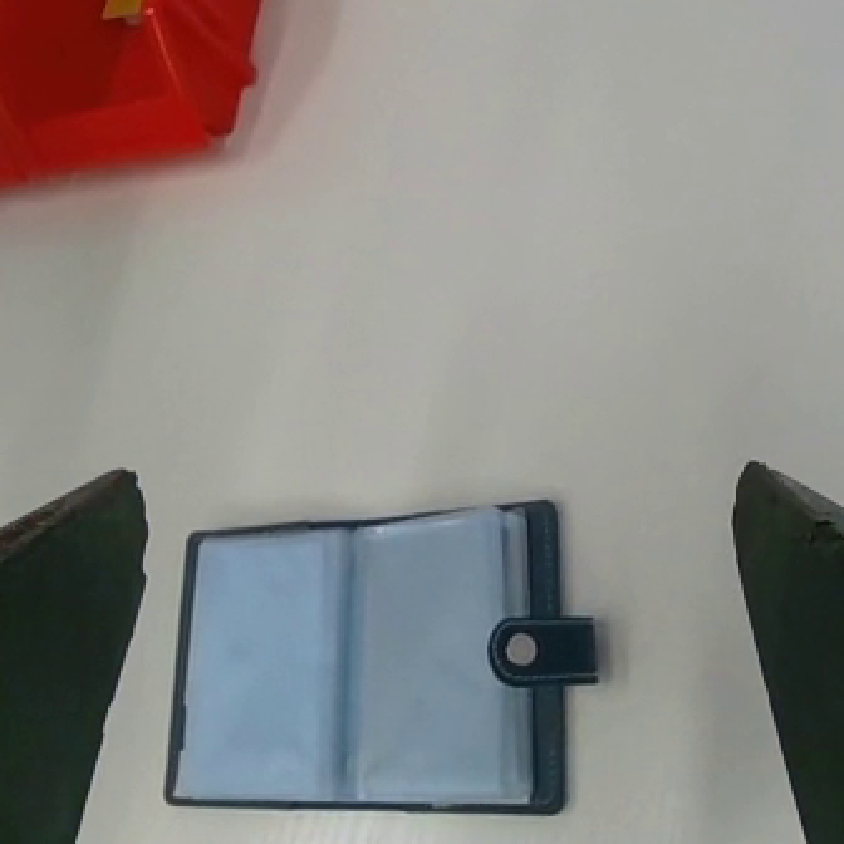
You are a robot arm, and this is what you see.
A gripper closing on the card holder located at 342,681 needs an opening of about 10 centimetres.
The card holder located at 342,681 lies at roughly 35 centimetres from the camera.
